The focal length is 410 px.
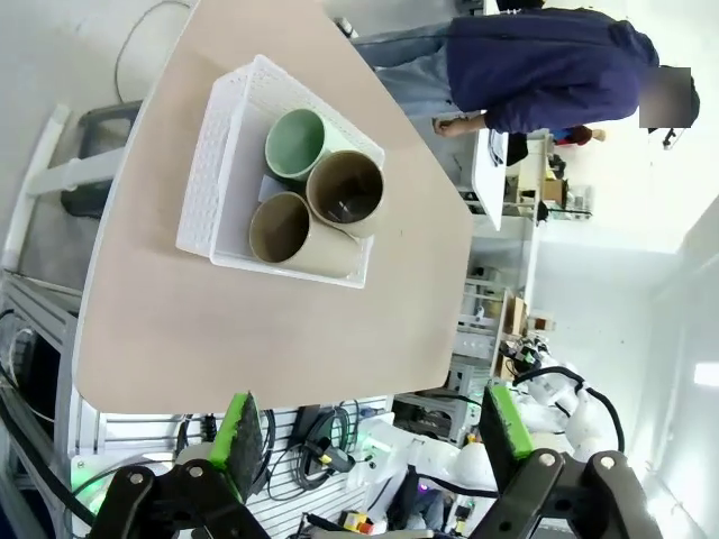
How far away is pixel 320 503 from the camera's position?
3.633ft

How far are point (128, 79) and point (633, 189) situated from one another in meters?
4.537

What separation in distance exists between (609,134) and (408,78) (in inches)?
142.78

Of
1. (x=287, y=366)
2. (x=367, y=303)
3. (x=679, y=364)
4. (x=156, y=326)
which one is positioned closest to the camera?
(x=156, y=326)

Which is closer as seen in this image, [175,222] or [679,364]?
[175,222]

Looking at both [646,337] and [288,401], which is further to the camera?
[646,337]

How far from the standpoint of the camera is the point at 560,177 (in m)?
3.816

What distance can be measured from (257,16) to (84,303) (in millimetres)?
439

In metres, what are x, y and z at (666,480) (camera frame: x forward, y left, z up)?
(2.827, -3.172, -2.027)

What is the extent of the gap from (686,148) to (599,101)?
3.706m

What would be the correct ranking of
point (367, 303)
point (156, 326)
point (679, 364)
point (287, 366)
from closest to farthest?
point (156, 326) < point (287, 366) < point (367, 303) < point (679, 364)

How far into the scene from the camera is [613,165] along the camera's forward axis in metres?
3.687

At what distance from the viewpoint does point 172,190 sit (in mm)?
410

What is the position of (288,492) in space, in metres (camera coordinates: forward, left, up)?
(0.947, 0.162, -0.553)

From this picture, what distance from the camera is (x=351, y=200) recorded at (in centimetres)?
51.2

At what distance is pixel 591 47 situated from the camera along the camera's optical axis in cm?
96.6

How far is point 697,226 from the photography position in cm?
319.1

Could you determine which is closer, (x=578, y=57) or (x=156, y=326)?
(x=156, y=326)

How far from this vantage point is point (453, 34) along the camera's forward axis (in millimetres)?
1228

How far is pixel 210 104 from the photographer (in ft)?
1.392

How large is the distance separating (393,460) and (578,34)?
1.448 m

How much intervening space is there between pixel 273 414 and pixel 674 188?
181.02 inches

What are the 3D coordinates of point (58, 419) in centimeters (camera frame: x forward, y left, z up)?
(43.6, 40.2, -19.5)
